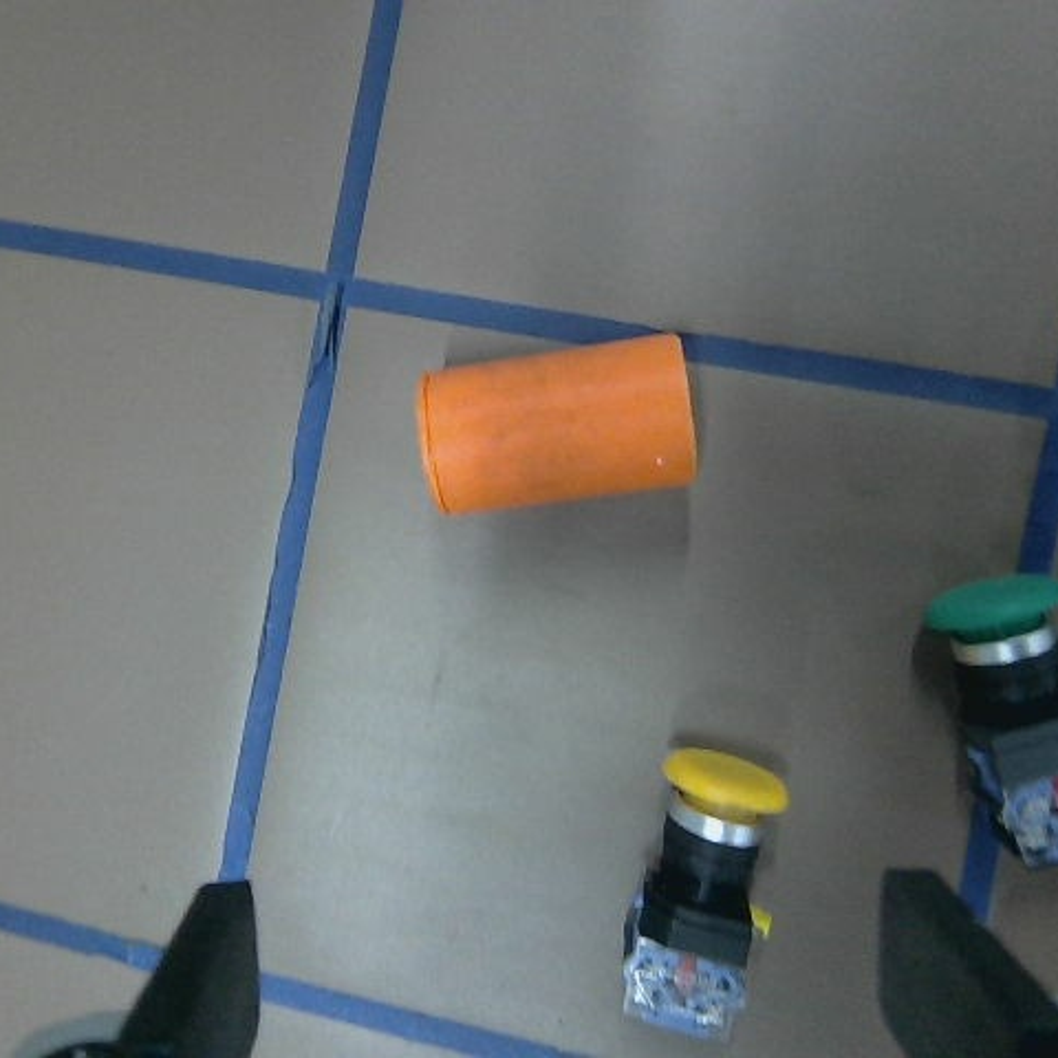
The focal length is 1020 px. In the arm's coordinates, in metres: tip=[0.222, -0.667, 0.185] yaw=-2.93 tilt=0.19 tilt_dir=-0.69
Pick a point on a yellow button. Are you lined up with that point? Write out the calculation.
Yellow button: at (726, 787)
Where the gripper would land: (589, 724)
Gap right in the image ≈ 0.041 m
Gap up in the image ≈ -0.014 m
Image right, in the arm's axes = (cos(yaw), sin(yaw)) = (cos(-2.93), sin(-2.93)) = (-0.978, -0.210)
Image up, in the arm's axes = (-sin(yaw), cos(yaw)) = (0.210, -0.978)
Move = gap right × image right + gap up × image up = 0.041 × (-0.978, -0.210) + (-0.014) × (0.210, -0.978) = (-0.043, 0.005) m
New position = tip + move = (0.222, -0.667) + (-0.043, 0.005) = (0.179, -0.662) m
Distance to move = √((-0.043)² + 0.005²) = 0.043 m
Lined up (within 0.02 m)? 0.043 ≥ 0.02, so no
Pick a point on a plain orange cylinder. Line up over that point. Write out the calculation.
Plain orange cylinder: at (594, 419)
Where the gripper would land: (589, 724)
Gap right in the image ≈ 0.005 m
Gap up in the image ≈ 0.094 m
Image right, in the arm's axes = (cos(yaw), sin(yaw)) = (cos(-2.93), sin(-2.93)) = (-0.978, -0.210)
Image up, in the arm's axes = (-sin(yaw), cos(yaw)) = (0.210, -0.978)
Move = gap right × image right + gap up × image up = 0.005 × (-0.978, -0.210) + 0.094 × (0.210, -0.978) = (0.015, -0.093) m
New position = tip + move = (0.222, -0.667) + (0.015, -0.093) = (0.237, -0.760) m
Distance to move = √(0.015² + (-0.093)²) = 0.094 m
Already lined up (within 0.02 m)? 0.094 ≥ 0.02, so no
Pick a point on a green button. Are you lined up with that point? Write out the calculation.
Green button: at (981, 611)
Where the gripper would land: (589, 724)
Gap right in the image ≈ 0.113 m
Gap up in the image ≈ 0.037 m
Image right, in the arm's axes = (cos(yaw), sin(yaw)) = (cos(-2.93), sin(-2.93)) = (-0.978, -0.210)
Image up, in the arm's axes = (-sin(yaw), cos(yaw)) = (0.210, -0.978)
Move = gap right × image right + gap up × image up = 0.113 × (-0.978, -0.210) + 0.037 × (0.210, -0.978) = (-0.103, -0.060) m
New position = tip + move = (0.222, -0.667) + (-0.103, -0.060) = (0.119, -0.727) m
Distance to move = √((-0.103)² + (-0.060)²) = 0.119 m
Lined up (within 0.02 m)? 0.119 ≥ 0.02, so no
